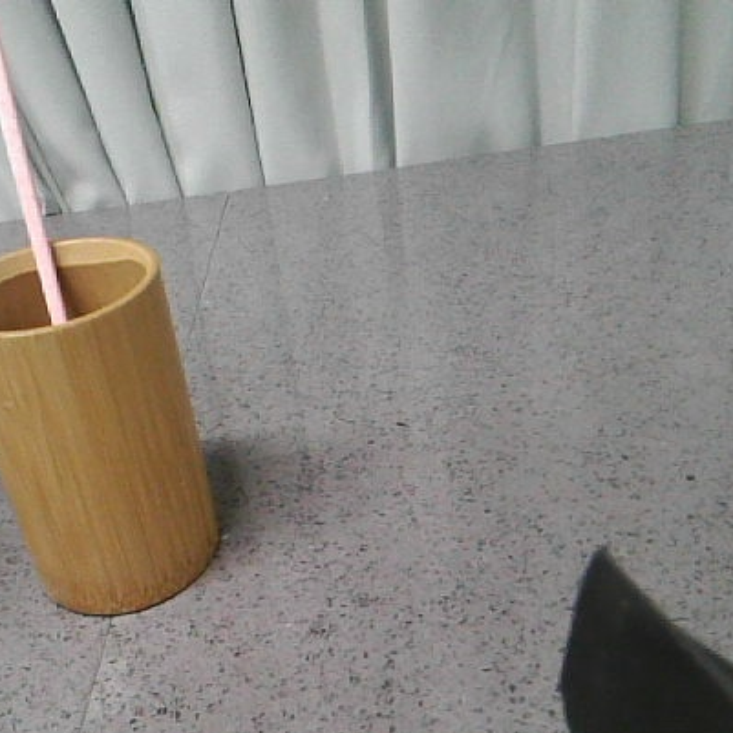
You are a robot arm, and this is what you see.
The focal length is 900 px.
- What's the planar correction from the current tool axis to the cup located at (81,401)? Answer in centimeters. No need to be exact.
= 6 left and 3 down
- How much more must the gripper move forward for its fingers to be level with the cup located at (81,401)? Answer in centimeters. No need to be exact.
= 19
